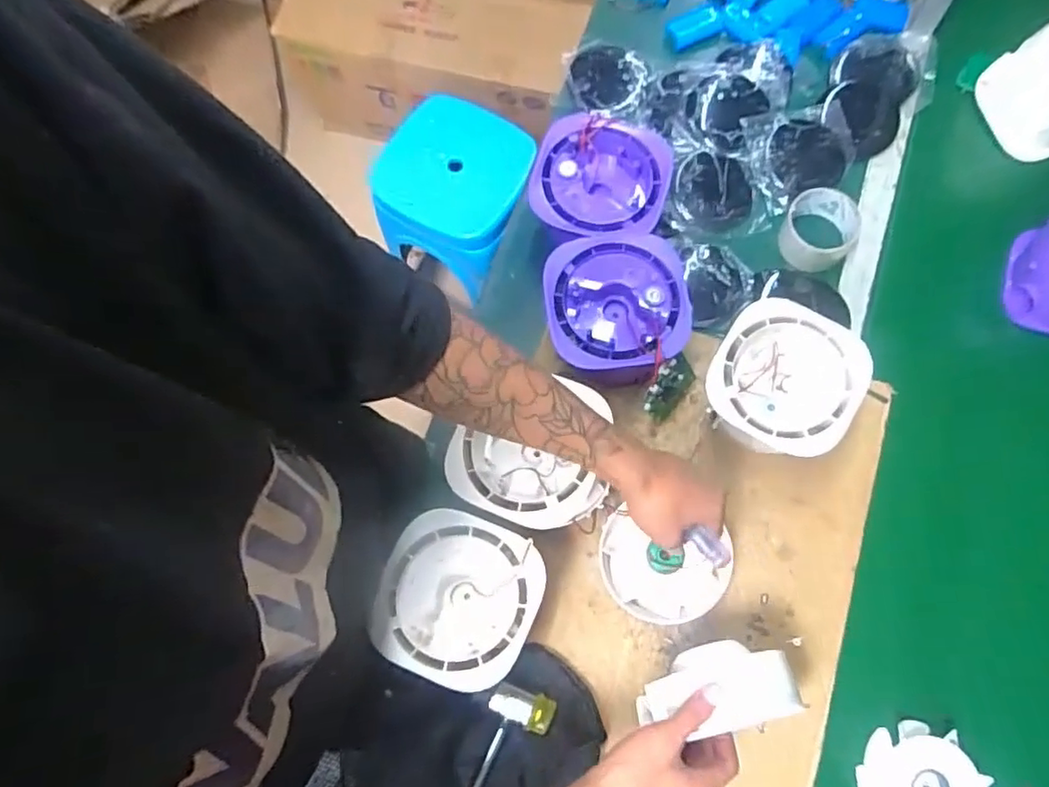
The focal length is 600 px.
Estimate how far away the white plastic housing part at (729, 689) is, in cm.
48.9
